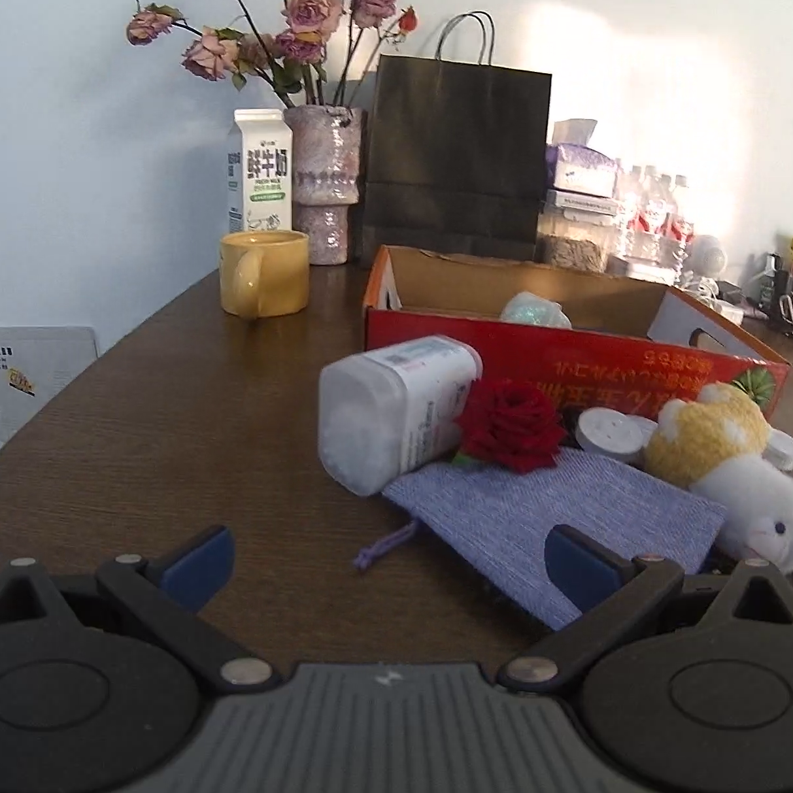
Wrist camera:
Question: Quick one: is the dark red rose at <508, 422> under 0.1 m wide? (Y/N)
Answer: Y

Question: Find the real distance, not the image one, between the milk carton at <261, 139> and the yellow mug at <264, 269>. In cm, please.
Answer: 24.9 cm

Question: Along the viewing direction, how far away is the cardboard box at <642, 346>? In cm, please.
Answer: 27.9 cm

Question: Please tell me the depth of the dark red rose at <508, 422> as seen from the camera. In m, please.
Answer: 0.229 m

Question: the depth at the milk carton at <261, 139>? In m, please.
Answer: 0.553 m

